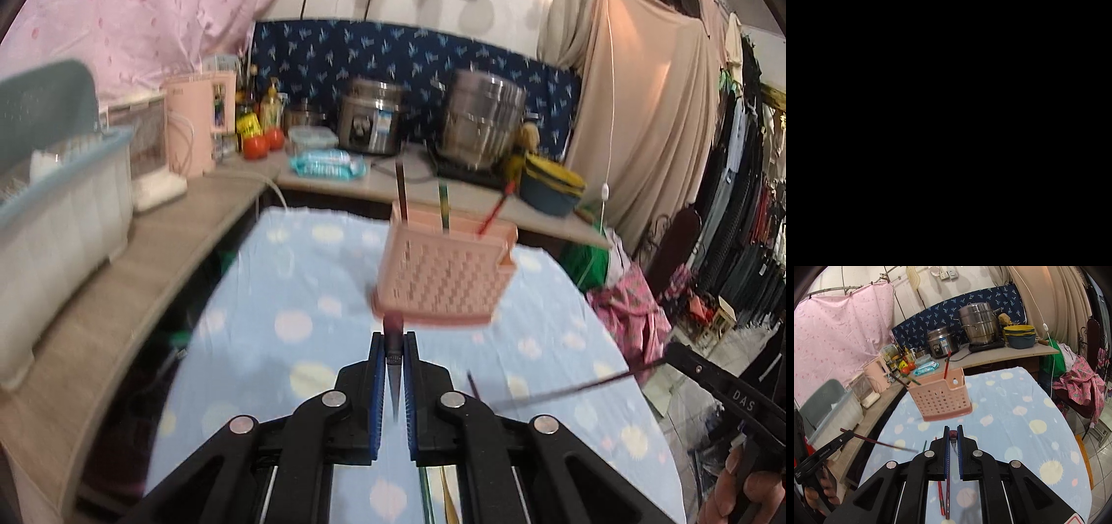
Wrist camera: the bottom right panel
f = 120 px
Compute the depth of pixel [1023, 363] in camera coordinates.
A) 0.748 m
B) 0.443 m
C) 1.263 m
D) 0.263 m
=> A
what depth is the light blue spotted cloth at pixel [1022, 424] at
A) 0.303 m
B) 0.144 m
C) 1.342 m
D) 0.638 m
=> A
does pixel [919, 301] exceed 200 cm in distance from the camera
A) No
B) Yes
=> A
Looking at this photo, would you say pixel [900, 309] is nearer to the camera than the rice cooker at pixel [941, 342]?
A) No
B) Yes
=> A
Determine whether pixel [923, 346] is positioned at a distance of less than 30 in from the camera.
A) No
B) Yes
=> A
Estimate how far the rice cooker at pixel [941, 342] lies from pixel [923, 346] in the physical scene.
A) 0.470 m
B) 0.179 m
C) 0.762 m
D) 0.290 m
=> A
